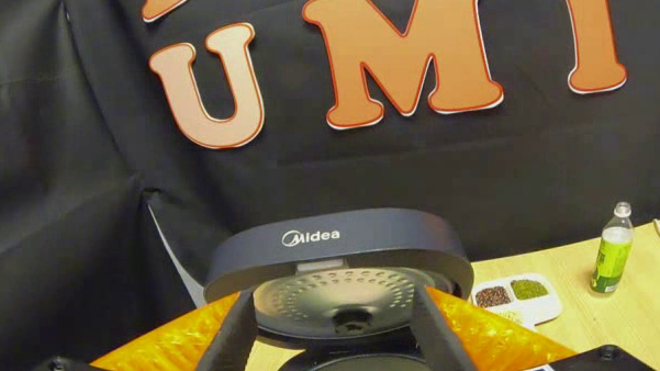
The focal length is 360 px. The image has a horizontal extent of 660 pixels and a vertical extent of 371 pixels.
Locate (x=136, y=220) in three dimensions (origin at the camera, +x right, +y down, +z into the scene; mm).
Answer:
(-565, 130, 921)

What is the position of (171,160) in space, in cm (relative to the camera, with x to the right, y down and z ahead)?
(-45.0, -7.1, 92.6)

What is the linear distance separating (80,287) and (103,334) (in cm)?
16.2

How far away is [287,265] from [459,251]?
117mm

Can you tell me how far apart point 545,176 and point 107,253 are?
3.482 feet

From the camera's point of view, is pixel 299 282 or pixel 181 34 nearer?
pixel 299 282

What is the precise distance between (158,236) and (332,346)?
32.95 inches

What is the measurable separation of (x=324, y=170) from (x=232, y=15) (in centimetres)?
43.8

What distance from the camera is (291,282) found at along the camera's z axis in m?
0.284

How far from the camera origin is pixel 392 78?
619 mm

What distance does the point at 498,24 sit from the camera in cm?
53.1

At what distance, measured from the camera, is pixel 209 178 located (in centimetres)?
88.9

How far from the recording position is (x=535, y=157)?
0.621m

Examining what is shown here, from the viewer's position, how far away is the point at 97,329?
676mm

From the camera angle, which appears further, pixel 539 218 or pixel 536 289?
pixel 539 218

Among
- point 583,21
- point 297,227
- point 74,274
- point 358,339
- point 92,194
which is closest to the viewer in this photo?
point 297,227

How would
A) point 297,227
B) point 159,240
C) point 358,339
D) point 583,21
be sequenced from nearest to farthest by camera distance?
point 297,227 → point 358,339 → point 583,21 → point 159,240

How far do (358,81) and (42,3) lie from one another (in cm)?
95.0

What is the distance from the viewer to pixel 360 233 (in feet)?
0.722

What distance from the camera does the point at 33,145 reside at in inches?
23.72

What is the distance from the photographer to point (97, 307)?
2.290 feet

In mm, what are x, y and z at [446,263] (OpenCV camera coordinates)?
(80, 63, 229)

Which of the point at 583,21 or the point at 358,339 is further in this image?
the point at 583,21
